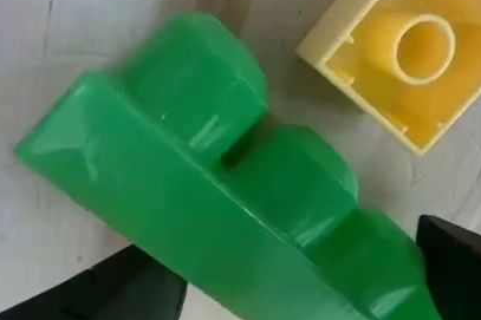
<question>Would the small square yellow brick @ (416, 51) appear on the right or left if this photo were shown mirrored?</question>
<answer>left</answer>
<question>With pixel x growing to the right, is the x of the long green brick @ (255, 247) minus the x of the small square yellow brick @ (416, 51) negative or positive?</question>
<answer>negative</answer>
